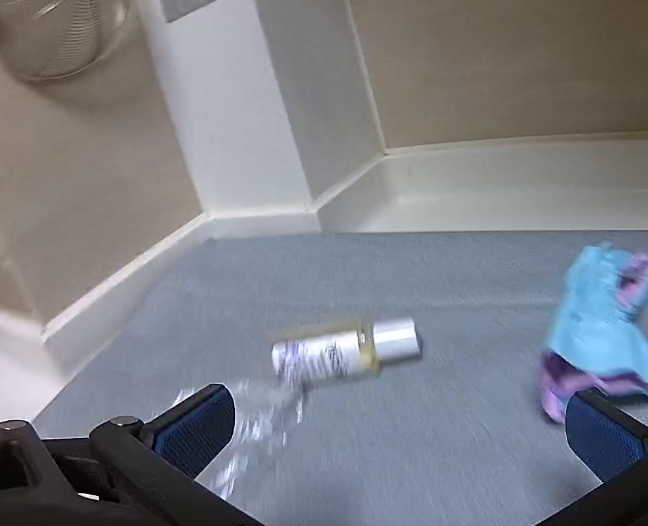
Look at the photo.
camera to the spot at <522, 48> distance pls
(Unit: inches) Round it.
17
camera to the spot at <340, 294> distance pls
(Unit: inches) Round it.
15
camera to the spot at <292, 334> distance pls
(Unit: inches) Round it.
13
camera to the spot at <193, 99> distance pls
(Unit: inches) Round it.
19
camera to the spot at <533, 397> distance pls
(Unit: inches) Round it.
10
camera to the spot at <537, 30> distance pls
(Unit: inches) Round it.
16
